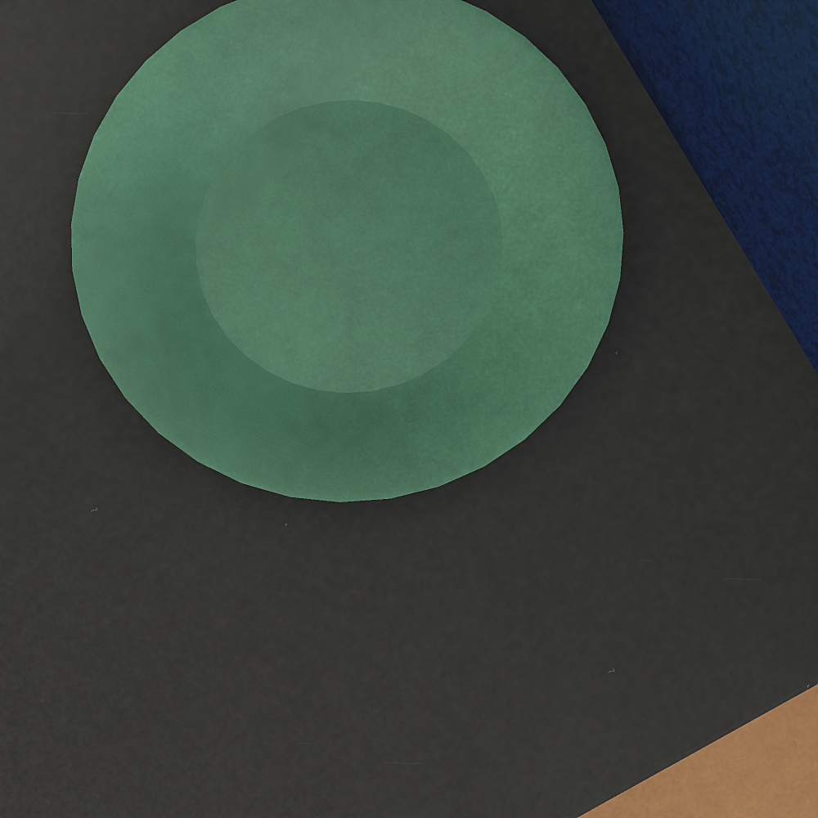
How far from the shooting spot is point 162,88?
1.988 ft

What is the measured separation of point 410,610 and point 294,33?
0.25 meters

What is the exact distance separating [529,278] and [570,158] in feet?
0.17

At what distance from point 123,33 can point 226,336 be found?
0.485 feet

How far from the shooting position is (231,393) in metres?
0.59

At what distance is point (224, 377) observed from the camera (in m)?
0.59

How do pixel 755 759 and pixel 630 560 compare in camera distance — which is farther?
pixel 755 759

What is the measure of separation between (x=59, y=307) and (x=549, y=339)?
0.21 m

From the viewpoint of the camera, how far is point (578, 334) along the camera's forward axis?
1.910 feet

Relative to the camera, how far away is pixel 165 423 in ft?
1.88

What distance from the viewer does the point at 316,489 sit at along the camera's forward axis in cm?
56.6

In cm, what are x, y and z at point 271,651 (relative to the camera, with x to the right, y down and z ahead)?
(-5.5, 9.7, 57.4)

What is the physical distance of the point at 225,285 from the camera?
60.3 cm

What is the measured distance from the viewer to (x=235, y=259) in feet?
1.99

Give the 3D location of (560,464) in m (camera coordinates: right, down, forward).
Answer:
(0.062, 0.023, 0.591)

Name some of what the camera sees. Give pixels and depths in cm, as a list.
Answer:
- plate (347,243): 60.7 cm

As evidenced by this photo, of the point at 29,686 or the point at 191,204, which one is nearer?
the point at 29,686

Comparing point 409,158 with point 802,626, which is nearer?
point 802,626
